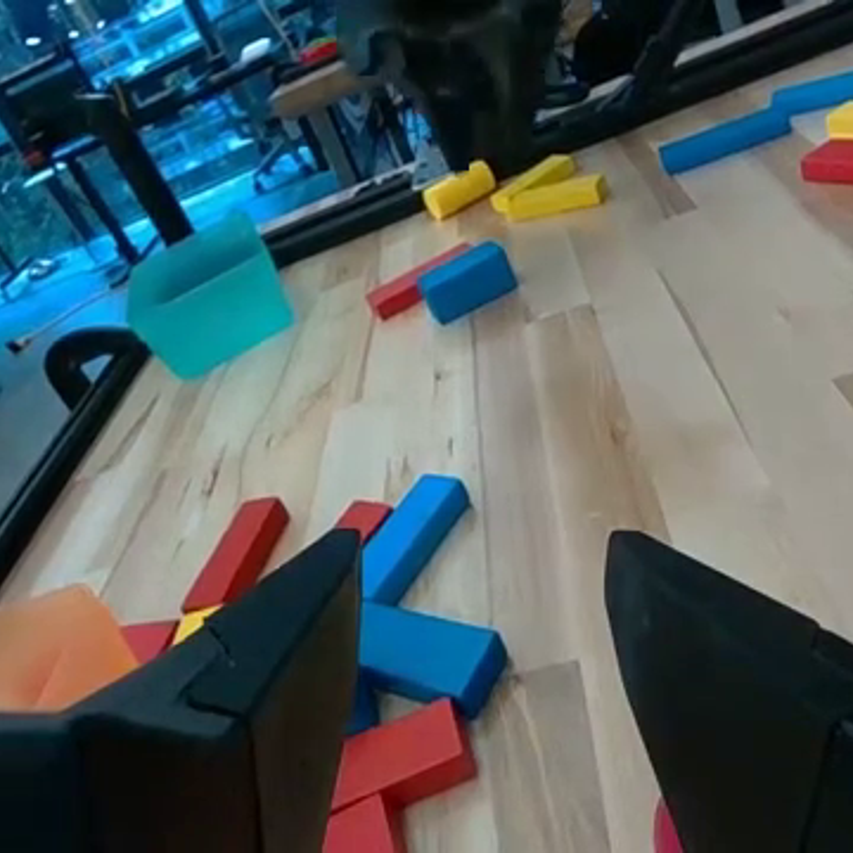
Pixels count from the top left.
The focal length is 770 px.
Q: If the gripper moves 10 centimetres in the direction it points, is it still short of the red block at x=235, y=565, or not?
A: yes
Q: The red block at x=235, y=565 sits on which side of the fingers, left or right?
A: left
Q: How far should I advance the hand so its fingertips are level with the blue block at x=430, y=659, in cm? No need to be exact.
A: 14
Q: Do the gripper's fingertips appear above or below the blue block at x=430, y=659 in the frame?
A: above
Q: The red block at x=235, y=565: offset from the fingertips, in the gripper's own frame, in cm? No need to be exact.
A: left by 10, then down by 14, then forward by 24
